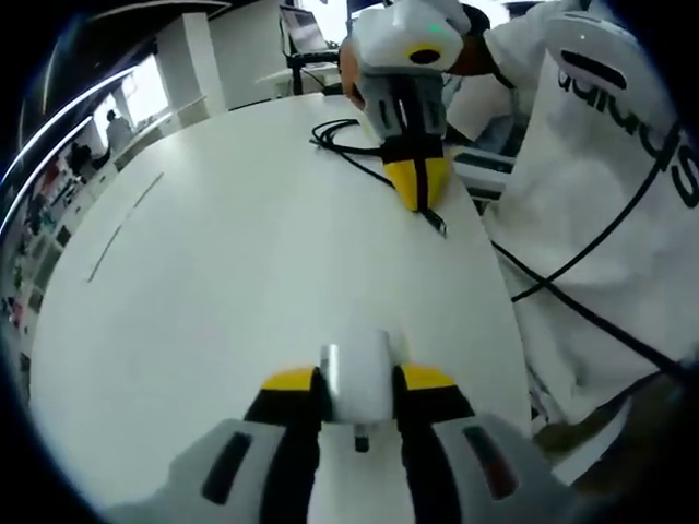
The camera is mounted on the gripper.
**Question:** From this vantage point, how far off is the surface at (312, 356)? No need to be exact.
**Answer:** Approximately 137 mm.

**Question:** From this vantage point, how far off is the surface at (355, 306)? No need to be exact.
**Answer:** Approximately 157 mm.

**Question:** From this vantage point, how far off is the surface at (388, 260)? No need to be exact.
**Answer:** Approximately 180 mm.

**Question:** From this vantage point, how far off is the surface at (217, 407)? No need to be exact.
**Answer:** Approximately 112 mm.

**Question:** From this vantage point, how far off is the surface at (483, 374)? No need to be exact.
**Answer:** Approximately 119 mm.

